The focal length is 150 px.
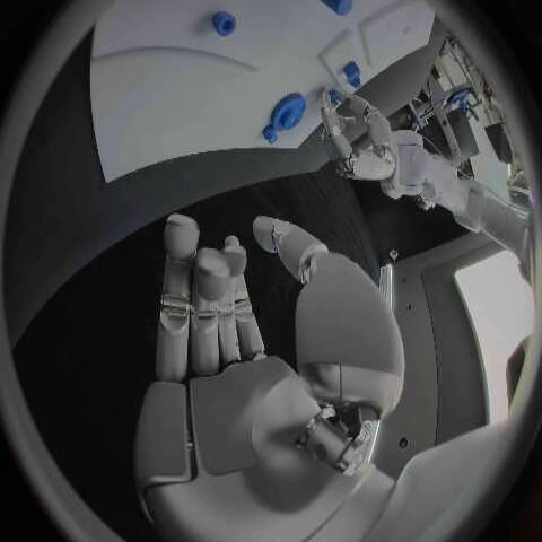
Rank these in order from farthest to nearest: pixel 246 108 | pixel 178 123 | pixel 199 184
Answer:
1. pixel 199 184
2. pixel 246 108
3. pixel 178 123

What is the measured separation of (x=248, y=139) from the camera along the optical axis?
0.690 ft

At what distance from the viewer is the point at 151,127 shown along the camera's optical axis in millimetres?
91

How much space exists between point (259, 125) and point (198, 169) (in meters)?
0.113

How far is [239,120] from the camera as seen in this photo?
0.526 feet

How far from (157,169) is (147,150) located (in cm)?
4.5

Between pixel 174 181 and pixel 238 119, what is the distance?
0.122 m

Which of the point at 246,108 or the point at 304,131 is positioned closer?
the point at 246,108

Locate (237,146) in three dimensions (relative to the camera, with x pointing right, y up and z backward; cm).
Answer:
(-4.6, 15.9, -20.9)

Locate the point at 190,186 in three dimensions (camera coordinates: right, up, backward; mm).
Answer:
(-138, 122, -238)

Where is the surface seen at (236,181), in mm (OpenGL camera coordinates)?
(-74, 177, -345)

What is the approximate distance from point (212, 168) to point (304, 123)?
19.6 cm

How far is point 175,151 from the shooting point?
5.50 inches

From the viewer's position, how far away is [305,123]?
249 millimetres

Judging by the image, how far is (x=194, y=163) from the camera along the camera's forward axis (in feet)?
0.633

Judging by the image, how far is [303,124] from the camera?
249 mm

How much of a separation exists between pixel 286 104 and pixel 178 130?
0.473 feet

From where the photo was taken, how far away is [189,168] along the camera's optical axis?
19.5 centimetres

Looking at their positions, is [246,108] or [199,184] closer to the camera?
[246,108]

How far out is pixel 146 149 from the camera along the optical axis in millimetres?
106

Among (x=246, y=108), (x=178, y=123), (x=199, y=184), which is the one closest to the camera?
(x=178, y=123)
